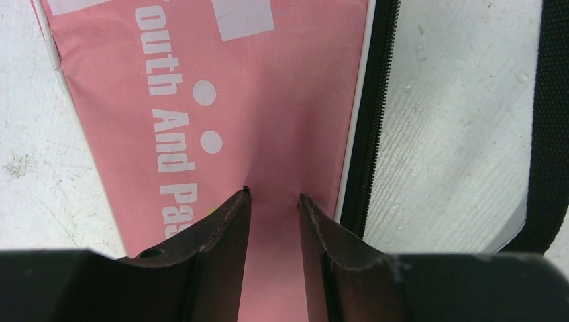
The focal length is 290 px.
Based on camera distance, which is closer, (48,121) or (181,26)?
(181,26)

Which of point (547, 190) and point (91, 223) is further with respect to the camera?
point (91, 223)

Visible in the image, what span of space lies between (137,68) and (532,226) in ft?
0.695

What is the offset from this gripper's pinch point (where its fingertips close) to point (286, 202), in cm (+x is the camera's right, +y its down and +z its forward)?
(0.7, 0.3, 0.2)

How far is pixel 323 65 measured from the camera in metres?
0.131

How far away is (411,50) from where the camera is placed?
132 mm

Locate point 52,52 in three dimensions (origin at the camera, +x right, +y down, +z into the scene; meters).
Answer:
(-0.116, -0.056, 0.144)

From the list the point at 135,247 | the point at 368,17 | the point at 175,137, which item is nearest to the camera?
the point at 368,17

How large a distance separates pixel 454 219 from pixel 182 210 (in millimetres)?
144

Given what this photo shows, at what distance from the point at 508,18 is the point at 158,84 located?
15.9cm

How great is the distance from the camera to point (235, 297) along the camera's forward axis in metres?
0.104

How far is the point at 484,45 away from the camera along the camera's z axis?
0.418 ft

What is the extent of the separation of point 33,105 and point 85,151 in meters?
0.037

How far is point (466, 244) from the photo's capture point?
15.4 cm

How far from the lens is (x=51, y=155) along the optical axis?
168 millimetres

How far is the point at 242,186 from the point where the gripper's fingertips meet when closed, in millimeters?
17

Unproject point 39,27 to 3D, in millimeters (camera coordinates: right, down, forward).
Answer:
(-125, -70, 147)

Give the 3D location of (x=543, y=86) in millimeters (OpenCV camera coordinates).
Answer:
(117, -35, 129)

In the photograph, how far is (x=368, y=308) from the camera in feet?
0.106

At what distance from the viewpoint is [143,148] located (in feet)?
0.489

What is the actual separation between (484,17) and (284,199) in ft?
0.400

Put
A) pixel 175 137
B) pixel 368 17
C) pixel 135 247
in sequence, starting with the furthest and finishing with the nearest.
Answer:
1. pixel 135 247
2. pixel 175 137
3. pixel 368 17

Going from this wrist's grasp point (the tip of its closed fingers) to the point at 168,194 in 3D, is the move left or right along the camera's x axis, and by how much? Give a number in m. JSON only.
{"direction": "left", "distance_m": 0.056}

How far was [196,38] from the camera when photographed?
13.2 cm

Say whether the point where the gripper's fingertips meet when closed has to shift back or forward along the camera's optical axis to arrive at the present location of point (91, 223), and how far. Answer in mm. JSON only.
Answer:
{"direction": "forward", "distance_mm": 28}

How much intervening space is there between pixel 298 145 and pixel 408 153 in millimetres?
55

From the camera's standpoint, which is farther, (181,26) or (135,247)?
(135,247)
